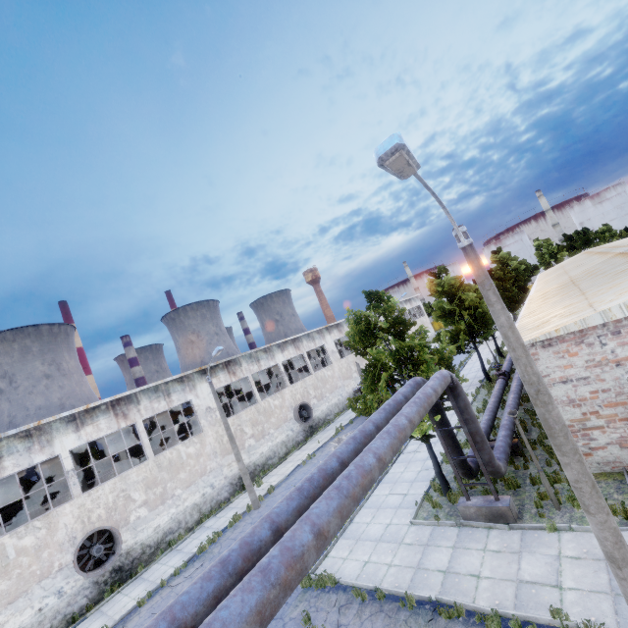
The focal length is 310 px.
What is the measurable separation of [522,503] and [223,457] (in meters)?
19.9

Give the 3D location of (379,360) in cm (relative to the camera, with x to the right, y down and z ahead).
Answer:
(277, 198, 1334)

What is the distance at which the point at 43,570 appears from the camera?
1559 centimetres

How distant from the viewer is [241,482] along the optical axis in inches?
965

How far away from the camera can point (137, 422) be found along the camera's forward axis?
824 inches

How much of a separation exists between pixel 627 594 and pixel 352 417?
27014 mm

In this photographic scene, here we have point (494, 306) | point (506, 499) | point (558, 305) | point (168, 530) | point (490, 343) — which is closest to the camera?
point (494, 306)

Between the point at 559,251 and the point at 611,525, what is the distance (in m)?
86.1

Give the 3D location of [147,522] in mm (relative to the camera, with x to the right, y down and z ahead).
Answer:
(-10221, 12814, 19297)

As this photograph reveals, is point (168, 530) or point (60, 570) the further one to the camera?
point (168, 530)

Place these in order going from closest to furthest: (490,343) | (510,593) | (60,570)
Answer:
(510,593) → (60,570) → (490,343)

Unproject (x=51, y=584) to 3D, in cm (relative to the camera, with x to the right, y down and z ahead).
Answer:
(-1305, 1344, 1561)

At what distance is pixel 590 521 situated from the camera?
19.0ft

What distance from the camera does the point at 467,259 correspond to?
638 centimetres

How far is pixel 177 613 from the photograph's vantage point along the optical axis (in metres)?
4.16

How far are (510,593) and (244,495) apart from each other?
1911cm

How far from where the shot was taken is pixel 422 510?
13.0m

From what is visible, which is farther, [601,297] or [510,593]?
[601,297]

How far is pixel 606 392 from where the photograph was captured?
10.6 metres

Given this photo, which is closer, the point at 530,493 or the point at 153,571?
the point at 530,493

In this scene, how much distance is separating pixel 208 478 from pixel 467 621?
19.3 metres

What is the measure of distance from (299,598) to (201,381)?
17140mm

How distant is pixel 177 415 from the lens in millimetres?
32656
